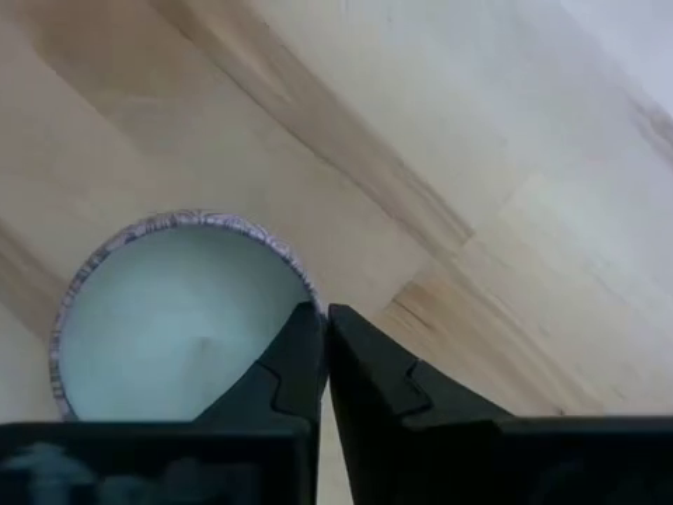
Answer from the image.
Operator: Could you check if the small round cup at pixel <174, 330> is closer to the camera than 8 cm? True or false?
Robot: false
